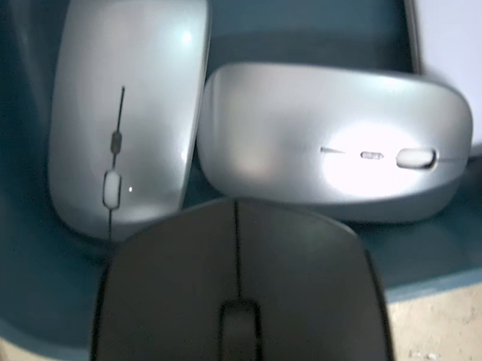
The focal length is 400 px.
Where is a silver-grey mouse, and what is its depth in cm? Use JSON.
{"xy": [346, 142], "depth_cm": 15.3}
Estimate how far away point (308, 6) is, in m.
0.171
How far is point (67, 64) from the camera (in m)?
0.153
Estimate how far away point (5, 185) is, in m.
0.146
